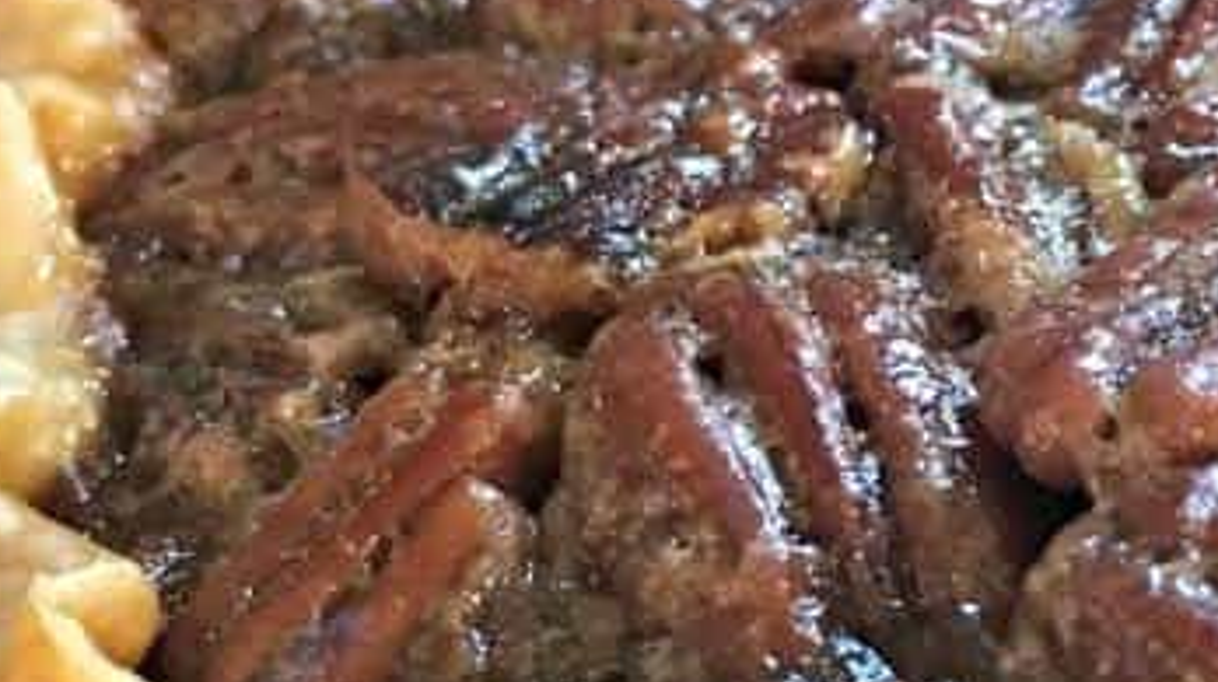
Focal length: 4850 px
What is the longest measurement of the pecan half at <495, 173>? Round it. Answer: 0.03 m, roughly.
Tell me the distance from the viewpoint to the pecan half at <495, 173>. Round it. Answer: Approximately 0.19 m.
